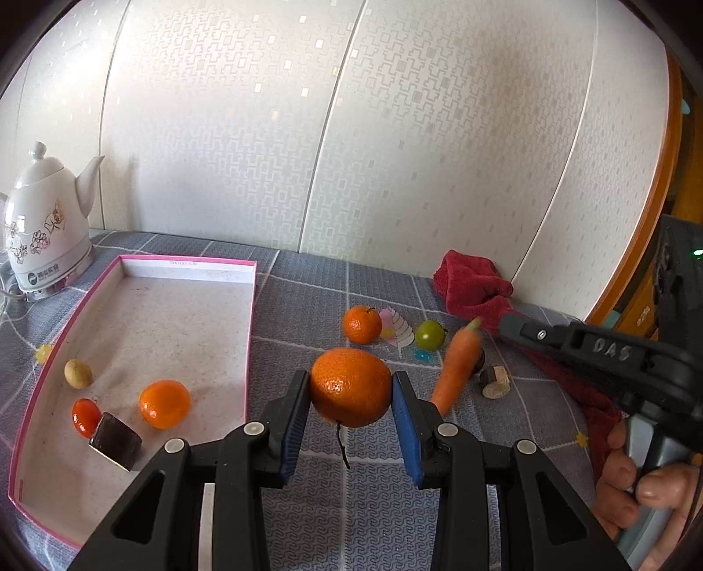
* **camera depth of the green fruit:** 11in
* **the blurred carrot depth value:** 9in
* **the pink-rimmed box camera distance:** 9in
